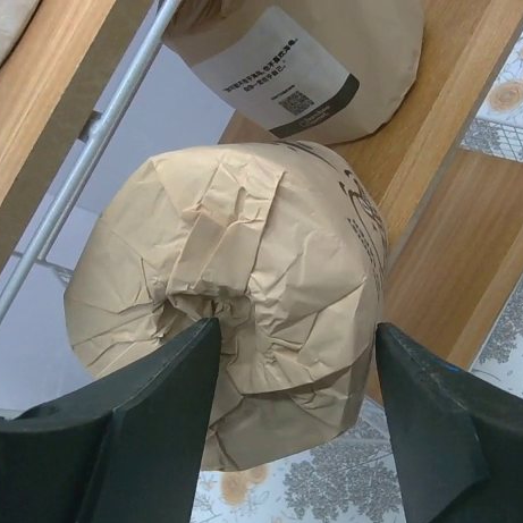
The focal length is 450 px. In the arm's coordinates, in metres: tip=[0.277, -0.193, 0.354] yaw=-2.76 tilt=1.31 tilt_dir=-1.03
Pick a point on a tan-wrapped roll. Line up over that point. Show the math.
Tan-wrapped roll: at (260, 237)
Spot straight below the gripper: (296, 330)
Error right in the image ≈ 0.013 m, ignoring height (the point only appears left of the landing spot because of the viewpoint)
Error up in the image ≈ 0.015 m
Image right, in the arm's axes = (cos(yaw), sin(yaw)) = (cos(-2.76), sin(-2.76)) = (-0.928, -0.372)
Image up, in the arm's axes = (-sin(yaw), cos(yaw)) = (0.372, -0.928)
Move = error right × image right + error up × image up = 0.013 × (-0.928, -0.372) + 0.015 × (0.372, -0.928) = (-0.006, -0.019) m
Target = tip + move = (0.277, -0.193) + (-0.006, -0.019) = (0.271, -0.212) m
Distance to move = √((-0.006)² + (-0.019)²) = 0.01992 m
Lined up before the move (within 0.02 m)? 0.01992 < 0.02, so yes
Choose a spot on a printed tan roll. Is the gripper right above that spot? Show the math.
Printed tan roll: at (318, 70)
Spot straight below the gripper: (296, 330)
Error right in the image ≈ -0.001 m
Error up in the image ≈ 0.135 m
Image right, in the arm's axes = (cos(yaw), sin(yaw)) = (cos(-2.76), sin(-2.76)) = (-0.928, -0.372)
Image up, in the arm's axes = (-sin(yaw), cos(yaw)) = (0.372, -0.928)
Move = error right × image right + error up × image up = -0.001 × (-0.928, -0.372) + 0.135 × (0.372, -0.928) = (0.051, -0.125) m
Target = tip + move = (0.277, -0.193) + (0.051, -0.125) = (0.328, -0.318) m
Distance to move = √(0.051² + (-0.125)²) = 0.135 m
Lined up (within 0.02 m)? 0.135 ≥ 0.02, so no
